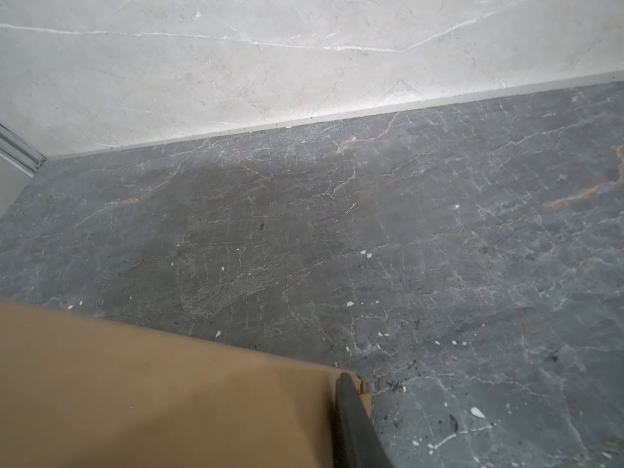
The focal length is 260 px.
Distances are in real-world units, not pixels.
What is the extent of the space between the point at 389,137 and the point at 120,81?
0.420 metres

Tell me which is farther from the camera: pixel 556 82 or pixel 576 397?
pixel 556 82

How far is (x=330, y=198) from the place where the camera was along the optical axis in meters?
0.322

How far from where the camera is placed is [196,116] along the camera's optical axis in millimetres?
455

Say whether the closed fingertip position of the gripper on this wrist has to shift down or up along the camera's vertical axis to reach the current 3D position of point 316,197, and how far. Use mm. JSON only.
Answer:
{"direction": "up", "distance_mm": 93}

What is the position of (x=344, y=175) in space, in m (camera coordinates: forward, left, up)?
(0.335, -0.041, 0.070)

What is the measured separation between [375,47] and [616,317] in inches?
14.16

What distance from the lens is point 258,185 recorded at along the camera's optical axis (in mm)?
362

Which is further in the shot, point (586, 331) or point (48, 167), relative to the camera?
point (48, 167)

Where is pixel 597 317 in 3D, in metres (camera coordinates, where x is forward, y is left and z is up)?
(0.202, -0.227, -0.062)

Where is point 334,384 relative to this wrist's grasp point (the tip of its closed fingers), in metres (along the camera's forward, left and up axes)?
(-0.007, -0.006, 0.004)

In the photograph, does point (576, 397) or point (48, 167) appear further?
point (48, 167)

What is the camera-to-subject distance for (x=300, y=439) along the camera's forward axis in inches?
2.67

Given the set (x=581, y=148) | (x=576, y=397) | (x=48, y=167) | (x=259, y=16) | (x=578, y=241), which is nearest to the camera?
(x=576, y=397)

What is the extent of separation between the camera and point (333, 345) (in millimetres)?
240

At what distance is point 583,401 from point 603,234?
0.461ft

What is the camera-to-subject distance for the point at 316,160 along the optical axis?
359mm

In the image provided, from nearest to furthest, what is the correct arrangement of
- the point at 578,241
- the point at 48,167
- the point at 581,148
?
the point at 578,241
the point at 581,148
the point at 48,167

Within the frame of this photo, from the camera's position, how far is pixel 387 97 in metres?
0.394

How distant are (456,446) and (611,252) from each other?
206mm

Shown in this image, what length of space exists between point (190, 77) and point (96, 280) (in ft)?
0.978

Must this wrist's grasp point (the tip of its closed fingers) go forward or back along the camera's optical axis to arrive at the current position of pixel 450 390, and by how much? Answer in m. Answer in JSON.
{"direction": "forward", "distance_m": 0.108}

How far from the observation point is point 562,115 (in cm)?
30.2

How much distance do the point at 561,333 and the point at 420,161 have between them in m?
0.206

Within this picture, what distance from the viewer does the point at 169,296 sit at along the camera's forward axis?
309 millimetres

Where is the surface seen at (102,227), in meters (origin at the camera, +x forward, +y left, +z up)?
(0.398, 0.308, 0.009)

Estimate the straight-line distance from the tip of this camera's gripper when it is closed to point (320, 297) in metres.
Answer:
0.171
